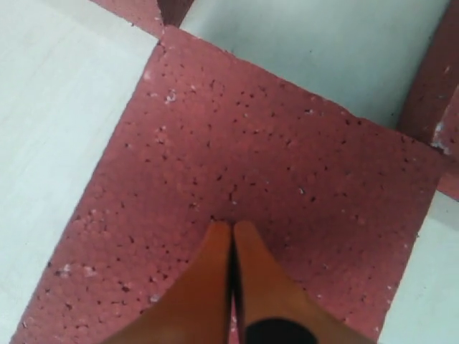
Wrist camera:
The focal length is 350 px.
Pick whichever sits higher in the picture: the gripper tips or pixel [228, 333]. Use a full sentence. The gripper tips are higher in the picture.
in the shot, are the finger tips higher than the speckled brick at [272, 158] No.
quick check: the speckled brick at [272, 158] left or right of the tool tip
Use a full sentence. Measured against the claw, the speckled brick at [272, 158] lies right.
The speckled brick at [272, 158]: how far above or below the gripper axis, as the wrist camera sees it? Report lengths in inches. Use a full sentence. The gripper's vertical error to the speckled brick at [272, 158], expressed in its own frame, is 1.1 in up.
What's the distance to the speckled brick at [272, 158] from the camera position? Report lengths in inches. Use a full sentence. The speckled brick at [272, 158] has a depth from the camera of 4.8 in.
